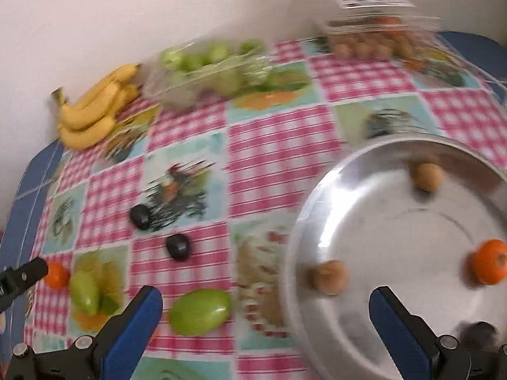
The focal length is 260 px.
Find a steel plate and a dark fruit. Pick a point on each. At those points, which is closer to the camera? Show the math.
Steel plate: at (407, 239), depth ≈ 19.2 cm
Dark fruit: at (178, 245), depth ≈ 22.6 cm
Depths: 19.2 < 22.6
Answer: steel plate
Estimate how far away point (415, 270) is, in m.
0.18
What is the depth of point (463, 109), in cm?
22.3
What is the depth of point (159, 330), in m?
0.21
